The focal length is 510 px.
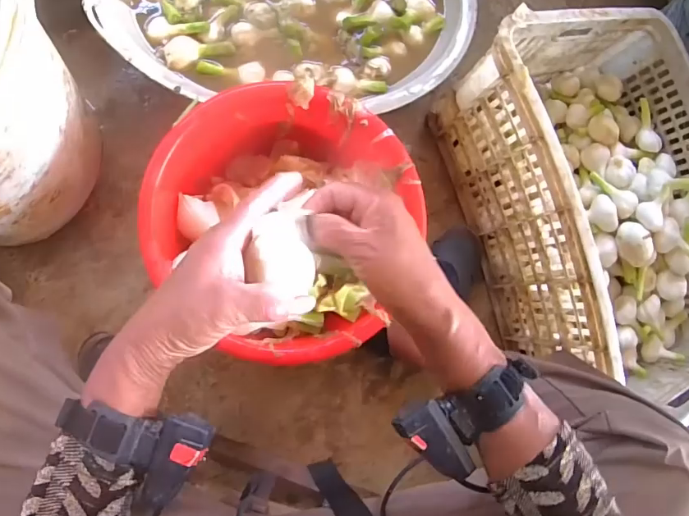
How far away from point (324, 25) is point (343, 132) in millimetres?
208

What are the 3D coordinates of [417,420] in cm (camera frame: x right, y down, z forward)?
(5.4, 11.0, 33.4)

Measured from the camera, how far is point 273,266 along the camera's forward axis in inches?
12.85

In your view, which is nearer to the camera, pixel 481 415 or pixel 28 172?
pixel 481 415

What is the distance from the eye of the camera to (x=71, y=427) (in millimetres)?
280

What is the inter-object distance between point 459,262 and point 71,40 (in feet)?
2.35

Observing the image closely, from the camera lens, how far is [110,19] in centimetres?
55.3

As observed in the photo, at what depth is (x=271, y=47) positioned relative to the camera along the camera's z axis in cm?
63.4

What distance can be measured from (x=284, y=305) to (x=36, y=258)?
57.3cm

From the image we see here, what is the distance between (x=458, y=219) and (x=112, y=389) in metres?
0.62

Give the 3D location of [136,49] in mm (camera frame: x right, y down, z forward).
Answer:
(-240, -265, 544)

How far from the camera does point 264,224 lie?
335 millimetres

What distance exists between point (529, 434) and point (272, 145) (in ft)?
1.46

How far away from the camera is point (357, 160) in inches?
21.86

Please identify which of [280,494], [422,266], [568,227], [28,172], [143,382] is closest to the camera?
[143,382]

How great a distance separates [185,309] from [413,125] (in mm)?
595

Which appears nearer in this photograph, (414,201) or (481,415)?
(481,415)

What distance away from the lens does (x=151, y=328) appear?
29.8 cm

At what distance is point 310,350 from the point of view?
1.591 feet

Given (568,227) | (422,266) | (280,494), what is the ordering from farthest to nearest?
1. (280,494)
2. (568,227)
3. (422,266)

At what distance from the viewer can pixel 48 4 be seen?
0.66 metres

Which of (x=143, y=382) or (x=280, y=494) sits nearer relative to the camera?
(x=143, y=382)

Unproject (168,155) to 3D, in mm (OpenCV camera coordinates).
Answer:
(-174, -107, 483)
